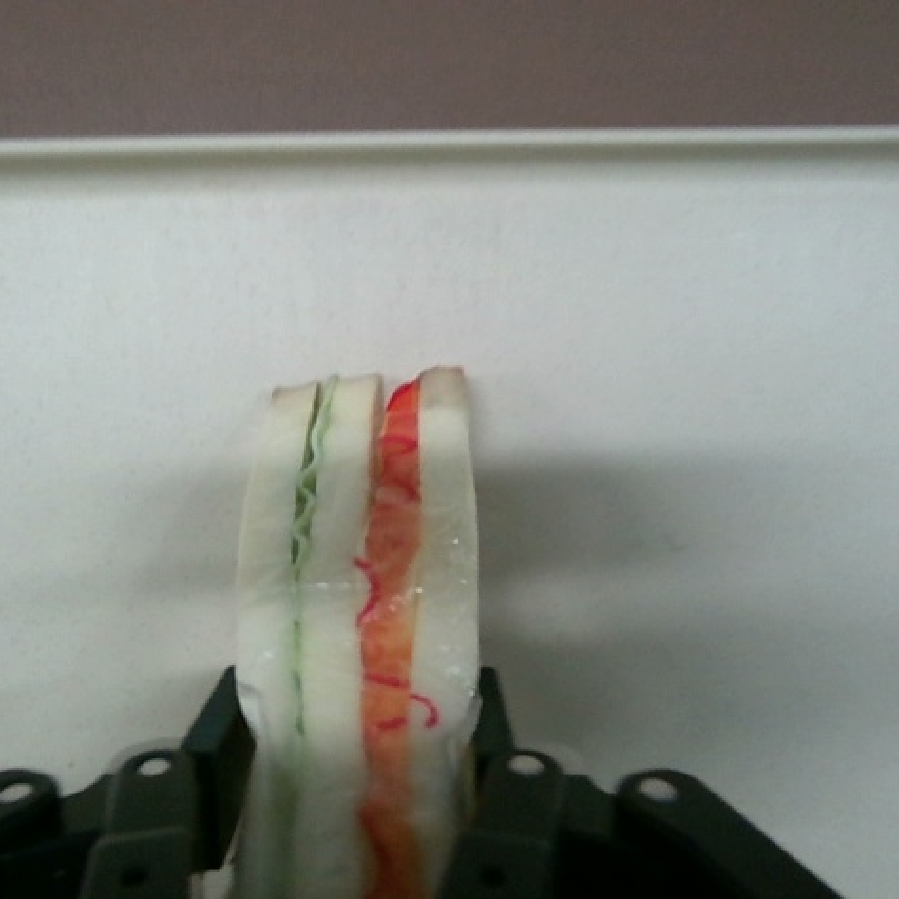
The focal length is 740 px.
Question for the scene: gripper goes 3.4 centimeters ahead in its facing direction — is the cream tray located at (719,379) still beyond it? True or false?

true

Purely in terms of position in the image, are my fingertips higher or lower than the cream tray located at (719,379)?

lower

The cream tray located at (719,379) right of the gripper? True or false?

true

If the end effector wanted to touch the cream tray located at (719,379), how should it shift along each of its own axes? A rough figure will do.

right: 9 centimeters, up: 7 centimeters, forward: 5 centimeters

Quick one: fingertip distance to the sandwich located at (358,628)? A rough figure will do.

roughly 3 centimeters

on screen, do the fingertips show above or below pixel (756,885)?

above

